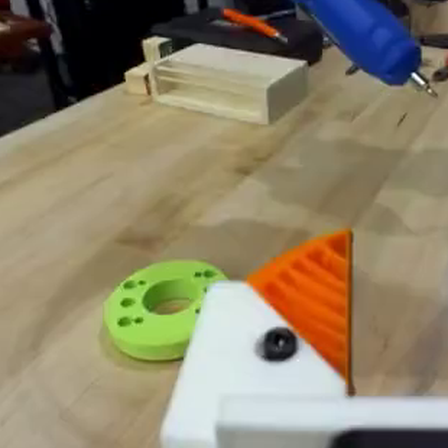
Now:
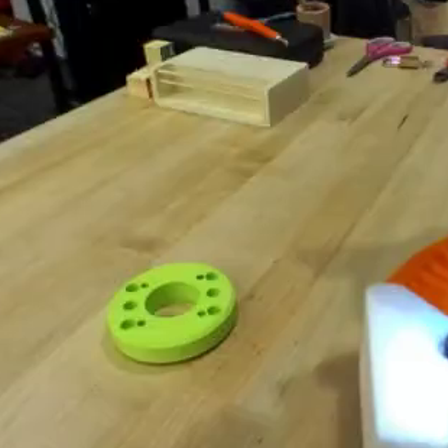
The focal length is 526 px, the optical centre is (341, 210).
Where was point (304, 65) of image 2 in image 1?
[303, 63]
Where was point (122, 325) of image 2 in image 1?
[119, 323]
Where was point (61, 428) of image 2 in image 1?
[58, 425]
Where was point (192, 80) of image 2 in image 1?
[191, 77]
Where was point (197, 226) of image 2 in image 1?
[195, 223]
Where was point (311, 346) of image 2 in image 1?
hidden
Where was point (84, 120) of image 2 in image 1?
[82, 116]
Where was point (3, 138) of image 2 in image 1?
[0, 133]
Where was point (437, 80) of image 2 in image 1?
[436, 79]
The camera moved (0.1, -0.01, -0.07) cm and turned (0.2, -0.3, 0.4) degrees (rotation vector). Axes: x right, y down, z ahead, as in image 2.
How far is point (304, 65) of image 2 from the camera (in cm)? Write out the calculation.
Match in image 1: (303, 63)
Lens distortion: small
Corrected for the turn = (303, 63) rotated by (-0.2, 0.3, -0.4) degrees = (305, 65)
Shift in x = 305 - 304 = 1 px, too small to triangulate
Depth ≈ 72.0 cm
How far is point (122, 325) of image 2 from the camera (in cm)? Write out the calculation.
Match in image 1: (119, 323)
Lens distortion: small
Corrected for the turn = (119, 323) rotated by (-0.2, 0.3, -0.4) degrees = (123, 326)
Shift in x = 123 - 122 = 1 px, too small to triangulate
Depth ≈ 35.8 cm
